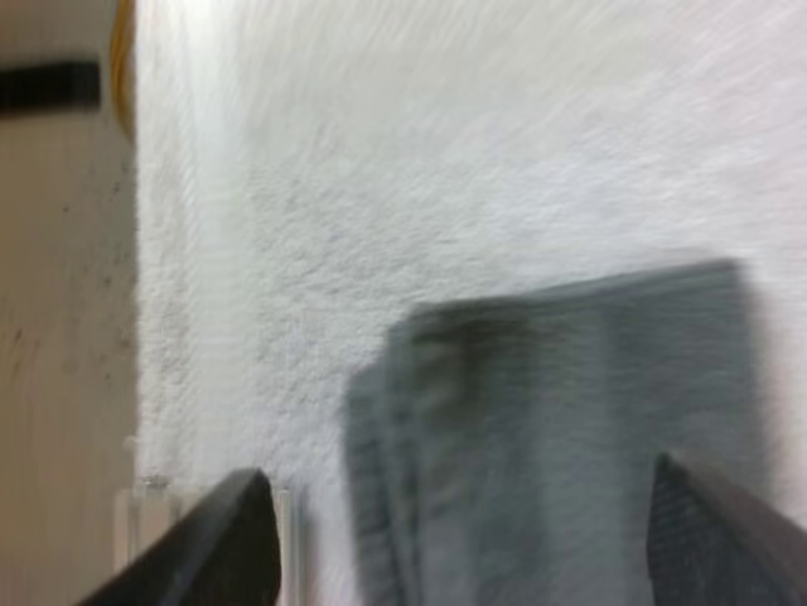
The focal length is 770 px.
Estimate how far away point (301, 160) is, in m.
0.284
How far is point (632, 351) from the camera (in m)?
0.255
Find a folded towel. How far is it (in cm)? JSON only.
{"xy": [568, 418], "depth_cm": 25.9}
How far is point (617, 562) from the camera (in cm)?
25.5
